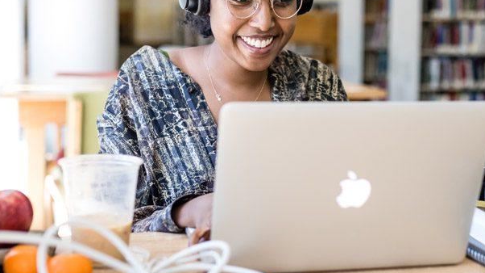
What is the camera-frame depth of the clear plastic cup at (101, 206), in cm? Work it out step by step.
Edges: (116, 154), (116, 258)
Real size across the view ≈ 13.2 cm
Size in the image = 258 − 154 = 104 px
Focal length ≈ 810 px
Distance = focal length × real size / size in the image = 810 × 13.2 / 104 = 102.8 cm
